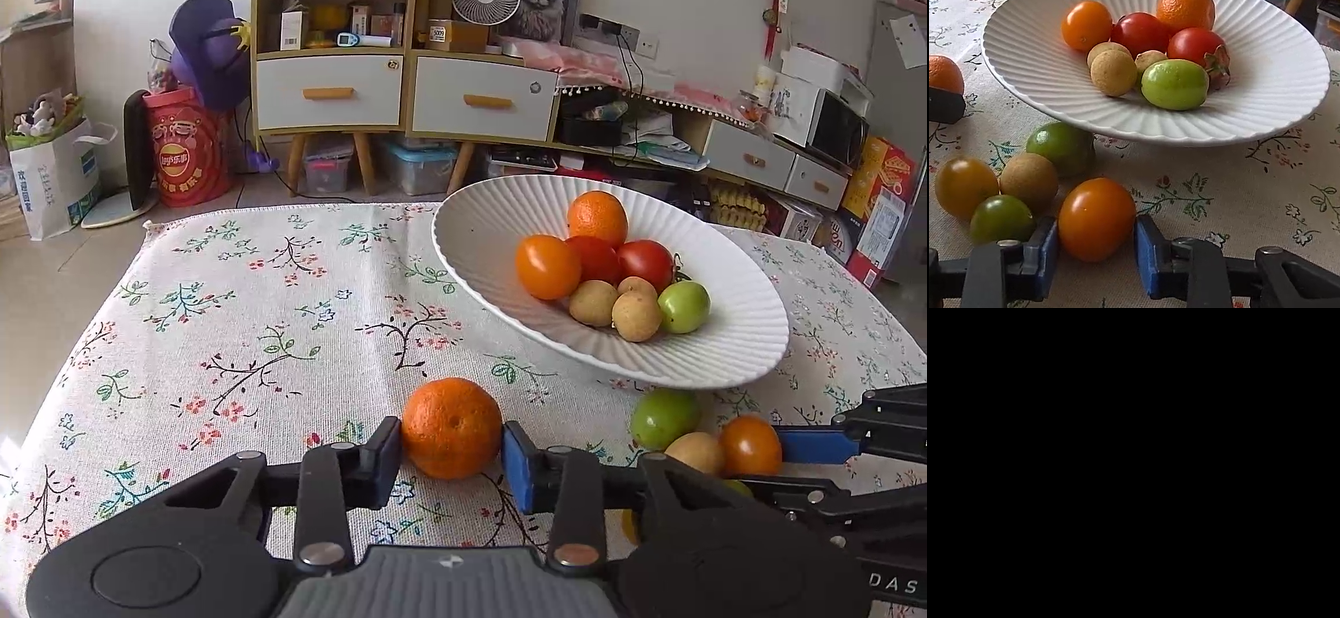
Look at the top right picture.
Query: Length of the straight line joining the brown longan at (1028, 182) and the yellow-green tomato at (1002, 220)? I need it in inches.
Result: About 0.9 in.
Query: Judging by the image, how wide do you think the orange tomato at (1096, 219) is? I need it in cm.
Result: About 3.1 cm.
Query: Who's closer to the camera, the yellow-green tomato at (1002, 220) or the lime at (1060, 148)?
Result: The yellow-green tomato.
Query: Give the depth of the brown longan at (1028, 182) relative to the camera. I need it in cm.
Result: About 15.9 cm.
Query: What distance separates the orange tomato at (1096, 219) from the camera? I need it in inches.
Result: About 5.0 in.
